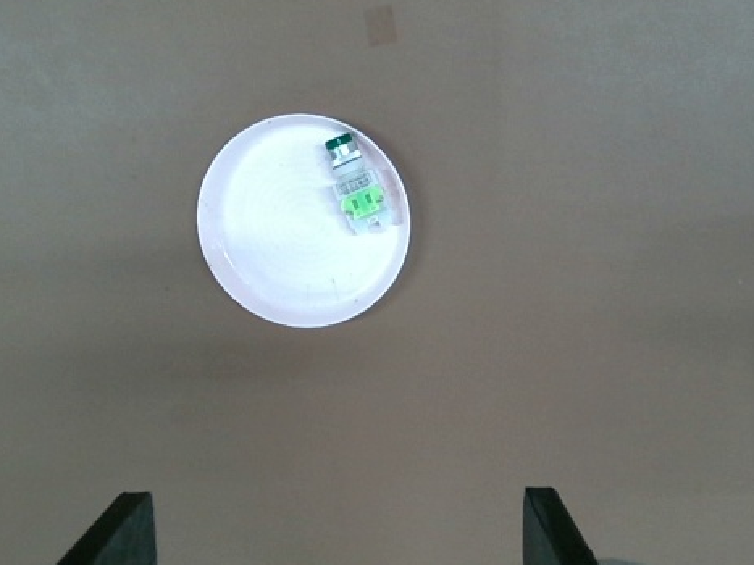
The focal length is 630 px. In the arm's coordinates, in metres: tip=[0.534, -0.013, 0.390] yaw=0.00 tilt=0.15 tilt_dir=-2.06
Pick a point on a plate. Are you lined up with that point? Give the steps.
Plate: at (283, 251)
Where the gripper would land: (402, 241)
Error right in the picture ≈ -0.106 m
Error up in the picture ≈ -0.010 m
Picture right, in the arm's axes = (cos(yaw), sin(yaw)) = (cos(0.00), sin(0.00)) = (1.000, 0.000)
Picture up, in the arm's axes = (-sin(yaw), cos(yaw)) = (0.000, 1.000)
Move = error right * picture right + error up * picture up = -0.106 * (1.000, 0.000) + (-0.010) * (0.000, 1.000) = (-0.106, -0.010) m
Target = tip + move = (0.534, -0.013) + (-0.106, -0.010) = (0.428, -0.023) m
Length of the move = sqrt((-0.106)^2 + (-0.010)^2) = 0.106 m
Lined up (within 0.02 m)? 0.106 >= 0.02, so no
